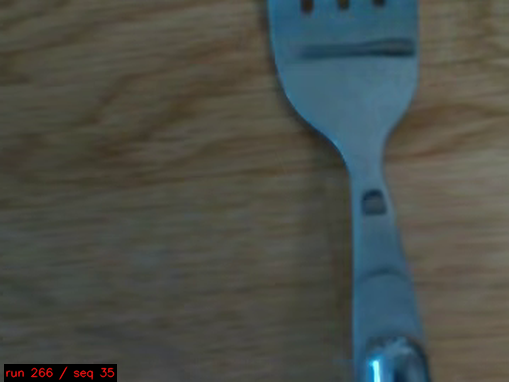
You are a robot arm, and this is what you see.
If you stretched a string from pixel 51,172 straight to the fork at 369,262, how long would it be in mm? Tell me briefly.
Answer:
It's about 63 millimeters.
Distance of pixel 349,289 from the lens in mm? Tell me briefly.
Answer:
Around 163 millimeters.
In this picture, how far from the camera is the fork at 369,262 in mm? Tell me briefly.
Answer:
158 millimeters from the camera.
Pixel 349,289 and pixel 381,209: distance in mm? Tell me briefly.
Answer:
Around 16 millimeters.
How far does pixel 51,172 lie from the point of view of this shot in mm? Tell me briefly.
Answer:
The camera is 164 millimeters from pixel 51,172.
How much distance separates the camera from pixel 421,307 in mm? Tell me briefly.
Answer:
It's 163 millimeters away.
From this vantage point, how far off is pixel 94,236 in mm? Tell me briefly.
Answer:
Looks like 162 millimeters.
